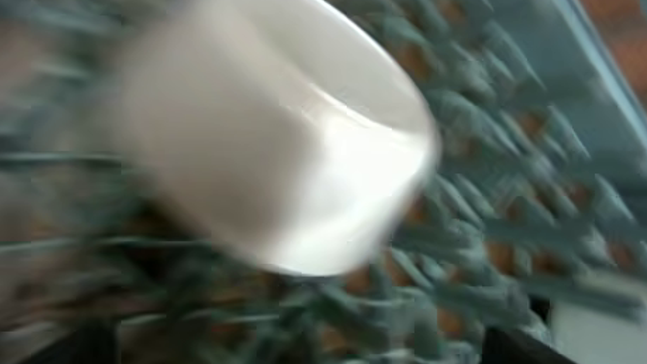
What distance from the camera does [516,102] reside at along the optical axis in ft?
1.01

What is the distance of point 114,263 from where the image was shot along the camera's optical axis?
20.1cm

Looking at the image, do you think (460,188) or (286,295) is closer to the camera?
(286,295)

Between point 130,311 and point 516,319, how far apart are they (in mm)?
233

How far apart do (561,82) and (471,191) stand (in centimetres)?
8.6

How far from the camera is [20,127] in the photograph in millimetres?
183

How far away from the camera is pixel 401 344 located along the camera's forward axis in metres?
0.27

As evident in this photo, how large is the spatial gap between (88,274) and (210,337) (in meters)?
0.07

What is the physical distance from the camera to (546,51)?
0.28 meters

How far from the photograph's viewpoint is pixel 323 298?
0.807ft

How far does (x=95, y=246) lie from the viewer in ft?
0.65

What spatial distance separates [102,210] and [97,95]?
51 millimetres

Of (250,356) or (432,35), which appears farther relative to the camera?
(432,35)

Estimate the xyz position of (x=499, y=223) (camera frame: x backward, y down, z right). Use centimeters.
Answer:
(-30.4, 2.7, 11.4)

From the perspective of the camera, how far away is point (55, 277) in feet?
0.63

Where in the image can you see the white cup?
(272, 137)

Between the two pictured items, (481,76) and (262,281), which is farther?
(481,76)

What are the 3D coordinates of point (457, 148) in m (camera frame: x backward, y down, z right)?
(-0.290, -0.021, 0.083)
